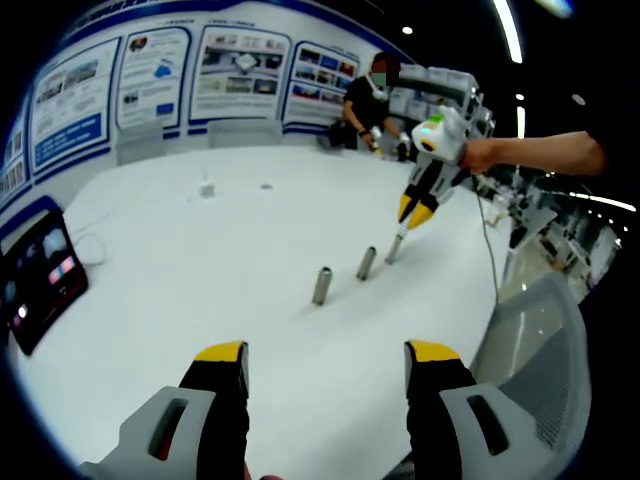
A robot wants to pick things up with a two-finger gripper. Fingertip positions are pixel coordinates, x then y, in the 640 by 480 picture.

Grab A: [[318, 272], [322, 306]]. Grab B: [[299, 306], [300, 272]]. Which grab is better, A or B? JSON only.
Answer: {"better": "A", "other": "misses"}

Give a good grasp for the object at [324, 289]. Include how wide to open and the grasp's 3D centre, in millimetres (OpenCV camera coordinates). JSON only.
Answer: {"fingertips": [[313, 282], [330, 295]], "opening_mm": 28, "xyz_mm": [-2, 54, 255]}

